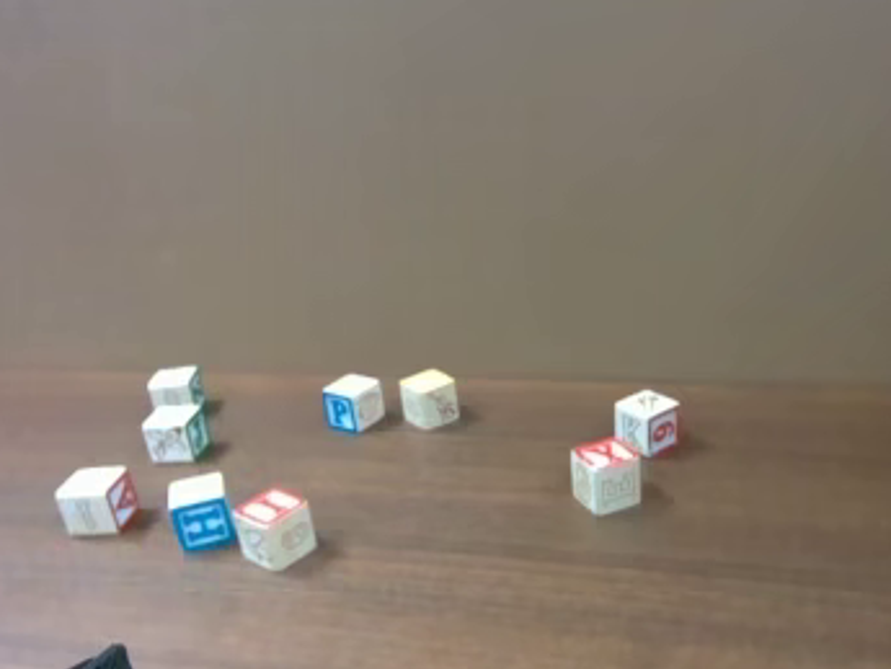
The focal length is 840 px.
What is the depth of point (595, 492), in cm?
47.1
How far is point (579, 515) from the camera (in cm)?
47.6
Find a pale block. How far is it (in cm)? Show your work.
Position in the image: (644, 411)
Opposite edges: (648, 391), (648, 455)
Apparent size = 455 - 391 = 64 px
True size ~ 4.1 cm
Distance from the camera = focal length * true size / apparent size = 840 * 4.1 / 64 = 53.8 cm
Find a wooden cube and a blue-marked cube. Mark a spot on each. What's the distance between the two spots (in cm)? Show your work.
Wooden cube: at (605, 461), depth ~ 47.0 cm
Blue-marked cube: at (197, 497), depth ~ 46.3 cm
Offset in the image plane ~ 22.7 cm
Depth offset = 47.0 - 46.3 = 0.7 cm
Total distance = sqrt(offset in the image plane**2 + depth offset**2) = sqrt(22.7**2 + 0.7**2) = 22.7 cm
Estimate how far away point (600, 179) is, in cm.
58.8
